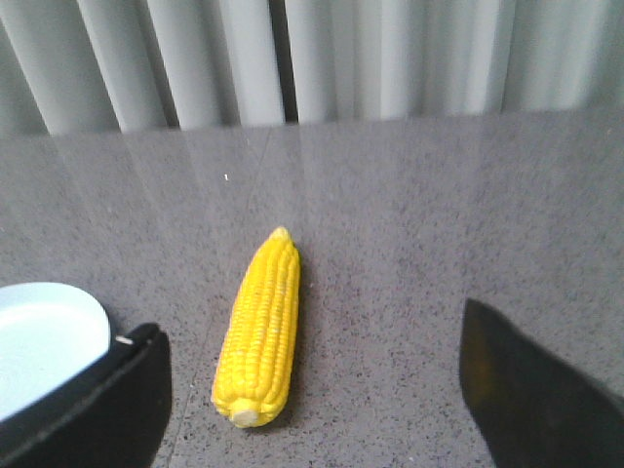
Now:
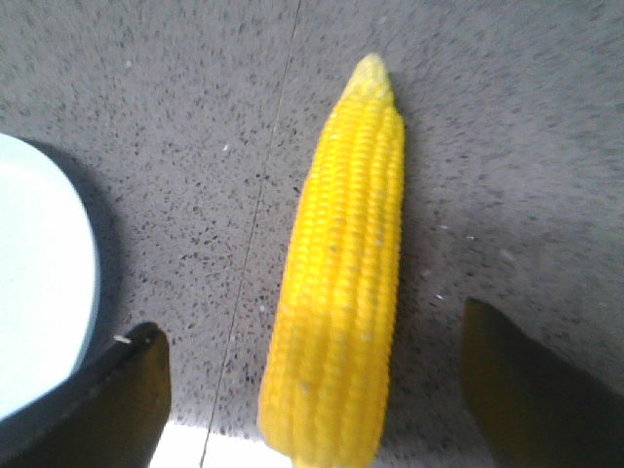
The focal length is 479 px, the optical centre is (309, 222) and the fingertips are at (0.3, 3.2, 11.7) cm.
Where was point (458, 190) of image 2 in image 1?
[336, 290]
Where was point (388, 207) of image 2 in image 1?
[288, 281]
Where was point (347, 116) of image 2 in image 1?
[266, 246]
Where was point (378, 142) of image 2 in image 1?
[283, 255]
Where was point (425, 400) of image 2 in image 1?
[321, 397]
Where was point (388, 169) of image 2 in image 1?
[288, 266]
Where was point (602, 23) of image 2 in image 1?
[406, 214]
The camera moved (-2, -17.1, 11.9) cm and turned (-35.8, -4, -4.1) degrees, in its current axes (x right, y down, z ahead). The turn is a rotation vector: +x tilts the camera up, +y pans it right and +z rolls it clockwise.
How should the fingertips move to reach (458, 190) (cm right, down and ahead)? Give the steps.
Match in image 1: (336, 290)
Lens distortion: small
With the camera's turn undone = (336, 290) rotated by (35.8, 4, 4.1) degrees = (382, -27)
Parallax in y = -27 - 190 = -217 px
Pixels from centre = -27 - 222 = -249 px
Depth = (focal length * move down - pixels from centre * move ahead) / parallax = (479 * (-17.1) - (-249) * 11.9) / (-217) = (-8190.9 - (-2963.1)) / (-217) = -5227.8 / (-217) = 24.1 cm
Right of the camera = (x - centre x) * depth / focal length = (458 - 309) * 24.1 / 479 = 7.5 cm
Down from the camera = (y - centre y) * depth / focal length = (190 - 222) * 24.1 / 479 = -1.6 cm
Offset = (right, down, depth) - fingertips = (7.5, -1.6, 24.1) - (0.3, 3.2, 11.7) = (7.2, -4.8, 12.4) cm
Would closing now pinch that exact spot? no
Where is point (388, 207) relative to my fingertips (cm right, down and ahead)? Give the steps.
Match in image 1: (288, 281)
Lens distortion: small
With the camera's turn undone = (288, 281) rotated by (35.8, 4, 4.1) degrees = (329, -42)
Parallax in y = -42 - 207 = -249 px
Pixels from centre = -42 - 222 = -264 px
Depth = (focal length * move down - pixels from centre * move ahead) / parallax = (479 * (-17.1) - (-264) * 11.9) / (-249) = (-8190.9 - (-3141.6)) / (-249) = -5049.3 / (-249) = 20.3 cm
Right of the camera = (x - centre x) * depth / focal length = (388 - 309) * 20.3 / 479 = 3.3 cm
Down from the camera = (y - centre y) * depth / focal length = (207 - 222) * 20.3 / 479 = -0.6 cm
Offset = (right, down, depth) - fingertips = (3.3, -0.6, 20.3) - (0.3, 3.2, 11.7) = (3.0, -3.8, 8.6) cm
Would closing now pinch that exact spot? no
